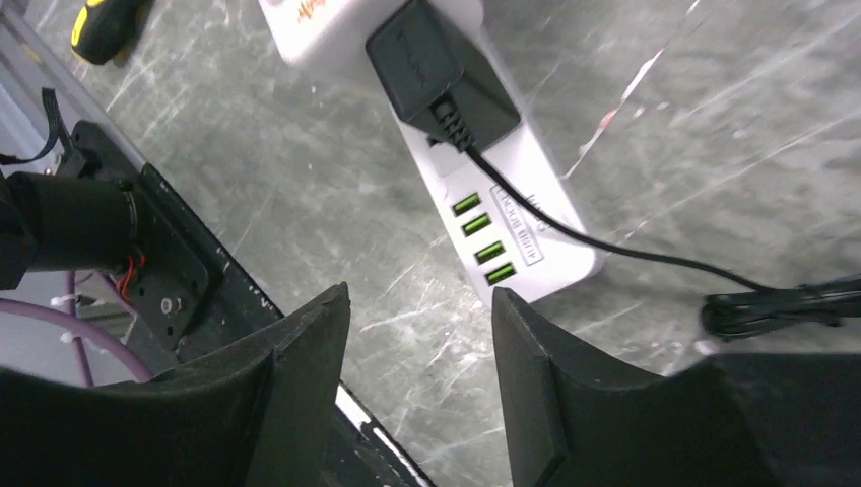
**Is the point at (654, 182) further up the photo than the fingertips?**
Yes.

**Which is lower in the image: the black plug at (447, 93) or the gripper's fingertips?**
The gripper's fingertips are lower in the image.

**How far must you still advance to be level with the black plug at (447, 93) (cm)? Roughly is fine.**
Still 3 centimetres.

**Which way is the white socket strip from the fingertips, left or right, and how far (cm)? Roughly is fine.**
For the white socket strip: 4 centimetres to the right.

